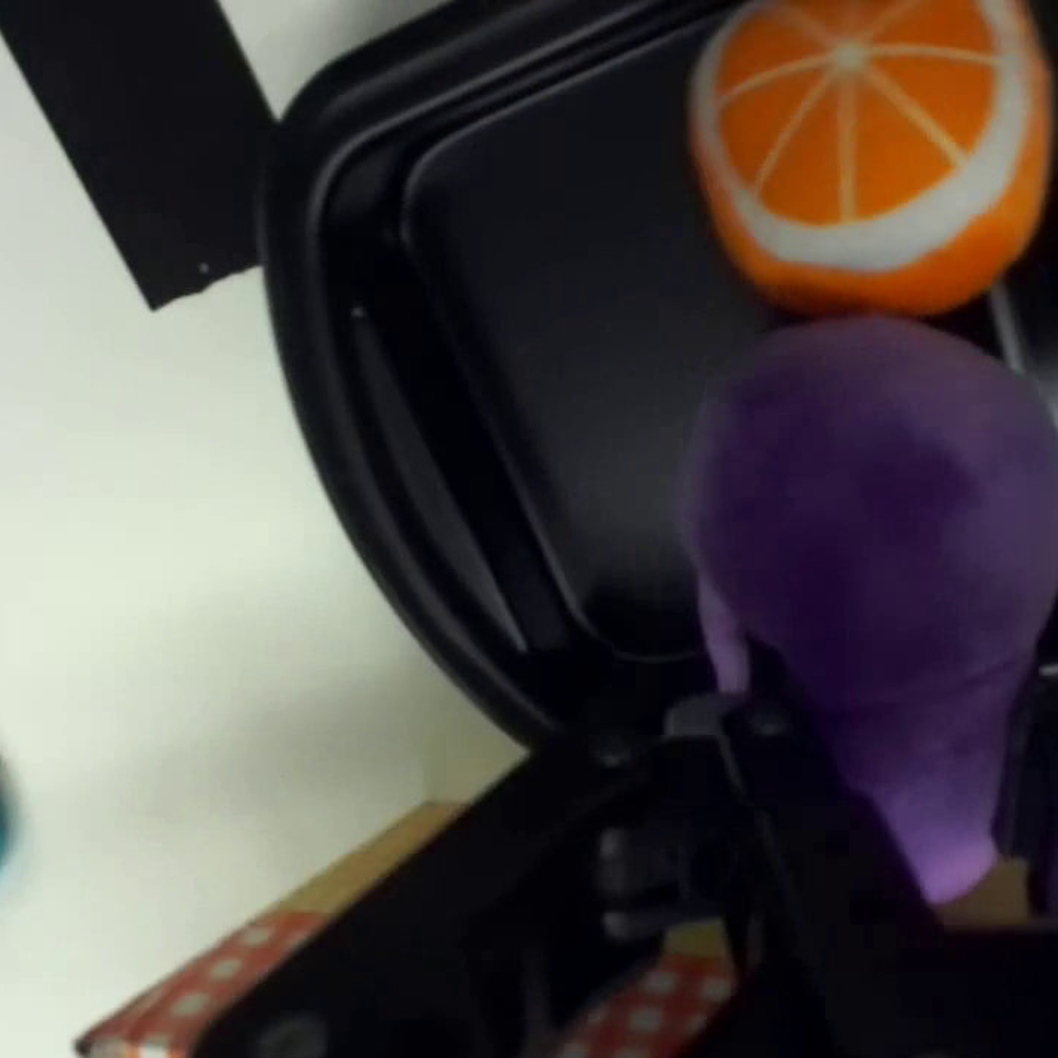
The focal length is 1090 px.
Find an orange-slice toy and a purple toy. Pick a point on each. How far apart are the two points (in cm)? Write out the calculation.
Orange-slice toy: pixel (873, 162), depth ~ 14.9 cm
Purple toy: pixel (883, 503), depth ~ 13.9 cm
Difference across the image ~ 4.7 cm
Depth difference = 14.9 - 13.9 = 1.0 cm
Total distance = sqrt(difference across the image**2 + depth difference**2) = sqrt(4.7**2 + 1.0**2) = 4.8 cm
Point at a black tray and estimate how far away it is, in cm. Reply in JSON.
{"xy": [586, 328], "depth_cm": 22.0}
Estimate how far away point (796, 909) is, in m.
0.089
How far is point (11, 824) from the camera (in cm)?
33.0
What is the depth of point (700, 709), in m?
0.133
